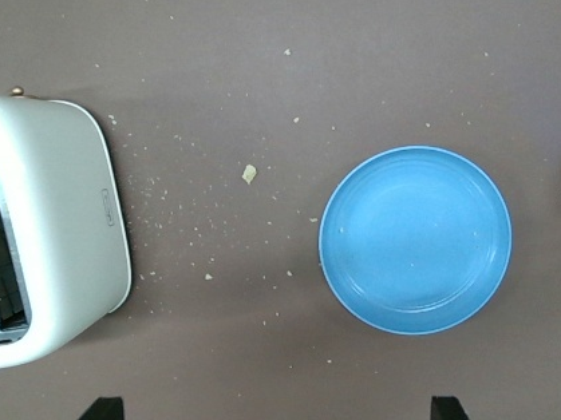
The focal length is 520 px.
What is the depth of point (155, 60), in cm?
53.7
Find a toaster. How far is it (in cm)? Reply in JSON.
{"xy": [18, 166], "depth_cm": 39.6}
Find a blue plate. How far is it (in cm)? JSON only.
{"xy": [417, 222], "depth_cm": 54.9}
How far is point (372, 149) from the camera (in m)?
0.55
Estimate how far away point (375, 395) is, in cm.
58.2
